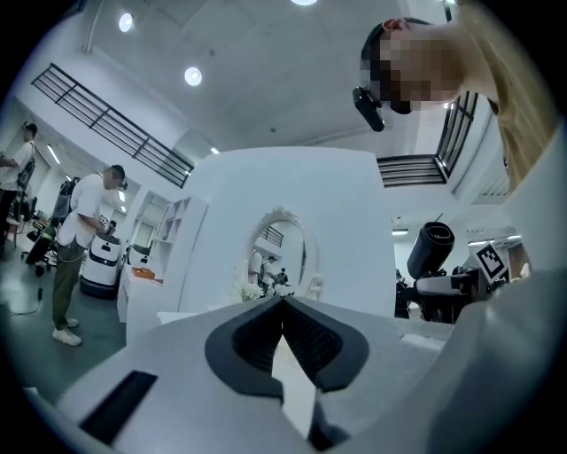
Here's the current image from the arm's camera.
pixel (177, 160) depth from viewpoint - 314cm.
pixel (167, 171) depth from viewpoint - 285cm.
pixel (213, 132) depth from viewpoint - 387cm.
pixel (187, 303) depth from viewpoint - 121cm.
pixel (255, 136) depth from viewpoint - 445cm.
pixel (260, 155) depth from viewpoint - 156cm.
direct distance pixel (255, 136)–pixel (167, 171) - 326cm.
